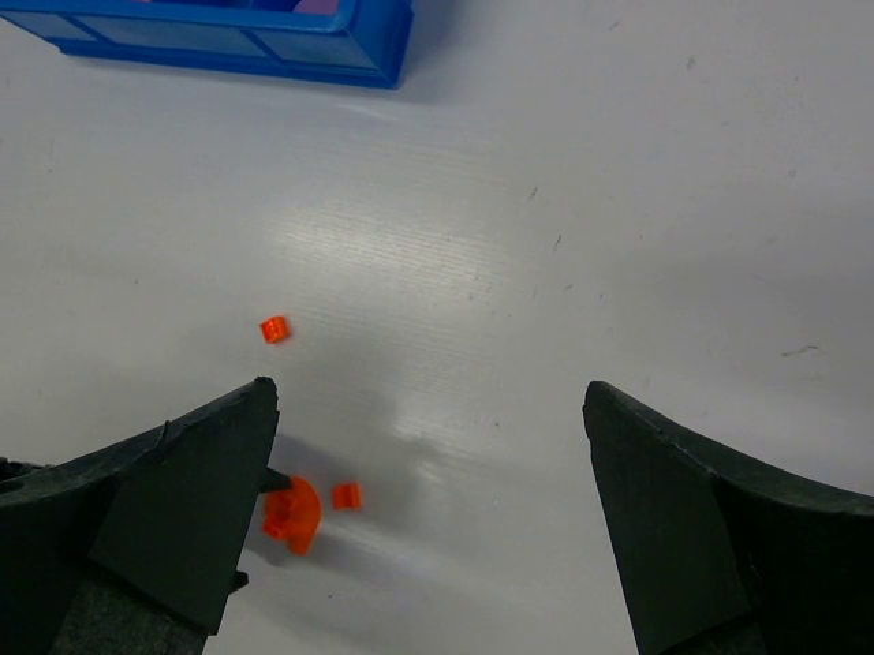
Q1. From this photo, how wide is the translucent orange-red lego @ <292, 511>?
A1. about 4.4 centimeters

Q2. How far into the scene is the translucent orange-red lego @ <292, 511>, counting from the camera?
A2. about 38.5 centimeters

